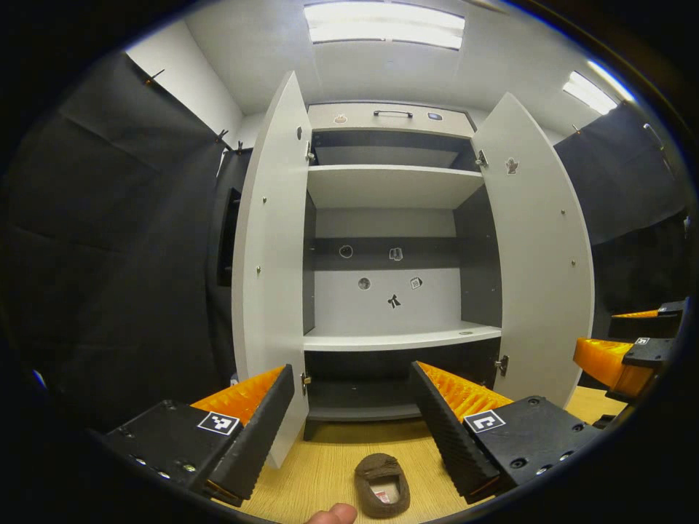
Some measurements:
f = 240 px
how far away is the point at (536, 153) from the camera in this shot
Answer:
Estimated at 12.3 in.
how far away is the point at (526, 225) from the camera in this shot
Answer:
Estimated at 15.3 in.
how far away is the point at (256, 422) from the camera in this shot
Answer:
Estimated at 2.8 in.
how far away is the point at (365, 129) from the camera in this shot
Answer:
Estimated at 25.4 in.
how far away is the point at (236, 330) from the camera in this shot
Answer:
Estimated at 9.1 in.
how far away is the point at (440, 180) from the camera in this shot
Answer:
Estimated at 23.2 in.
